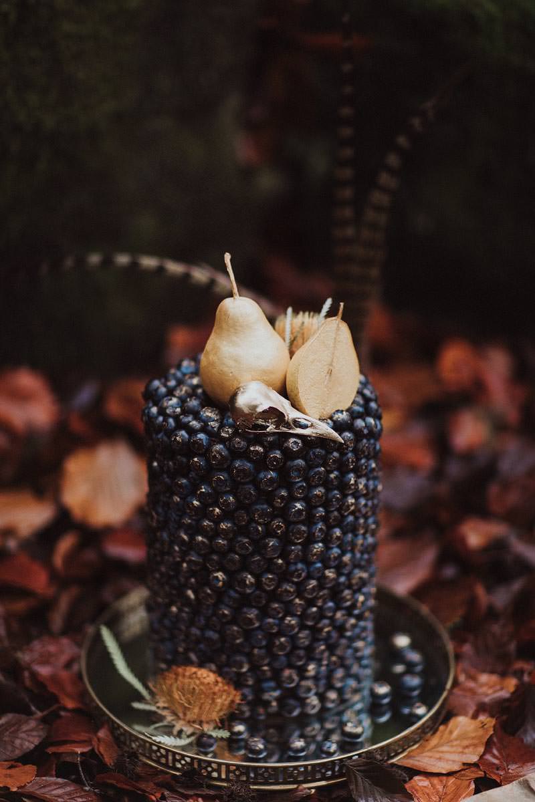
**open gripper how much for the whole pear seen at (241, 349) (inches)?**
2.0 in or so.

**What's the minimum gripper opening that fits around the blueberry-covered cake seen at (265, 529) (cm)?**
14.6 cm wide.

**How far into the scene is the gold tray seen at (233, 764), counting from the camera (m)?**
Somewhere near 0.786 m.

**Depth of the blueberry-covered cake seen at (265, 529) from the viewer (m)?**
Its depth is about 0.788 m.

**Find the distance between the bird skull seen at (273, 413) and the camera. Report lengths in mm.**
It's 760 mm away.

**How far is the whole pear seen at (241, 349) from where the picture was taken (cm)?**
Estimated at 78.6 cm.

